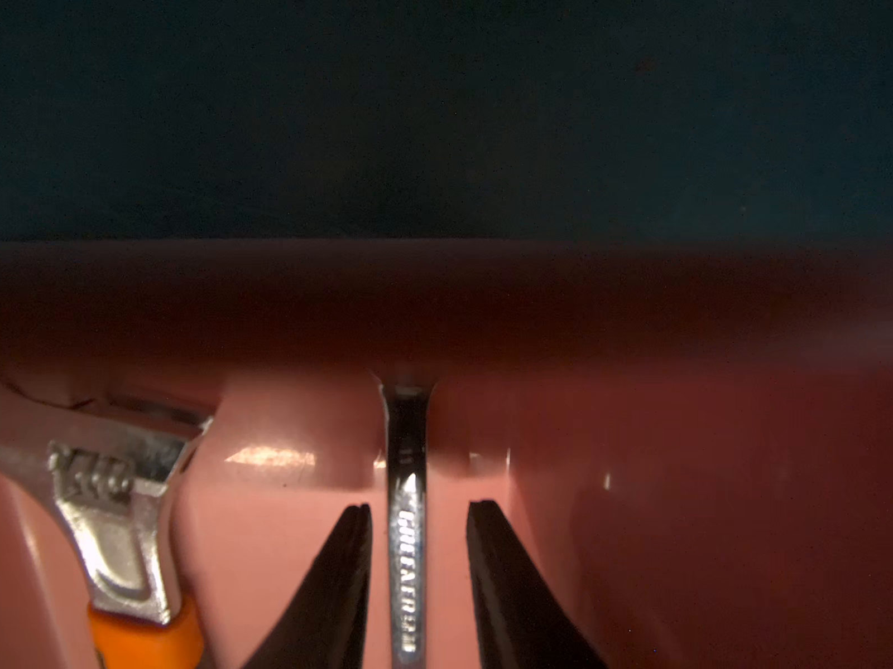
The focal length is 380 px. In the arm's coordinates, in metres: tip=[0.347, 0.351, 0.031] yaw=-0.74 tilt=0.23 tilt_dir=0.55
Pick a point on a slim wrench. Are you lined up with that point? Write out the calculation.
Slim wrench: pixel (406, 549)
Where the gripper would land: (424, 519)
Offset right in the picture ≈ -0.005 m
Offset up in the picture ≈ -0.009 m
Picture right, in the arm's axes = (cos(yaw), sin(yaw)) = (cos(-0.74), sin(-0.74)) = (0.738, -0.674)
Picture up, in the arm's axes = (-sin(yaw), cos(yaw)) = (0.674, 0.738)
Move = offset right · picture right + offset up · picture up = -0.005 · (0.738, -0.674) + (-0.009) · (0.674, 0.738) = (-0.010, -0.003) m
New position = tip + move = (0.347, 0.351) + (-0.010, -0.003) = (0.337, 0.348) m
Distance to move = √((-0.010)² + (-0.003)²) = 0.010 m
Lined up (within 0.02 m)? 0.010 < 0.02, so yes
